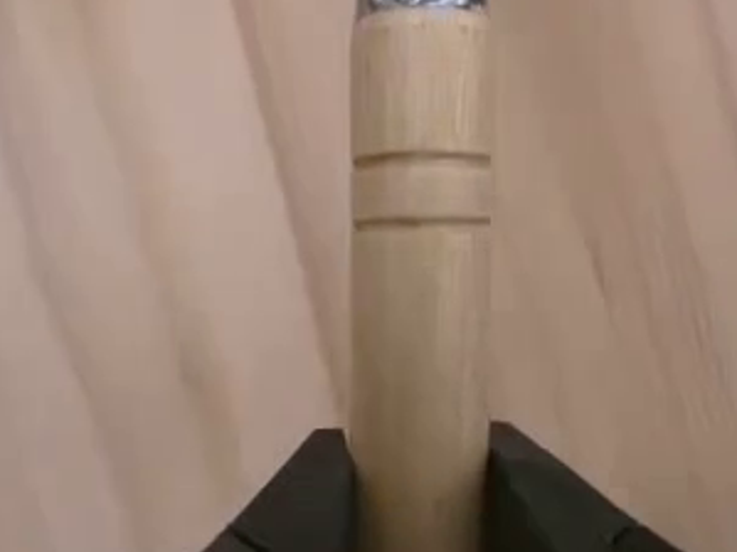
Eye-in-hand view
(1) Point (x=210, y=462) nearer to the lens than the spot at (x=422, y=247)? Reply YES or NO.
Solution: NO
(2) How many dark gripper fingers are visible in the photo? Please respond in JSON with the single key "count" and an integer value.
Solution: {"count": 2}
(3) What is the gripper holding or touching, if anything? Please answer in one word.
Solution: Handle
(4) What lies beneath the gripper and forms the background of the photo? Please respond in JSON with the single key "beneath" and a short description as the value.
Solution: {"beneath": "wood-grained surface"}
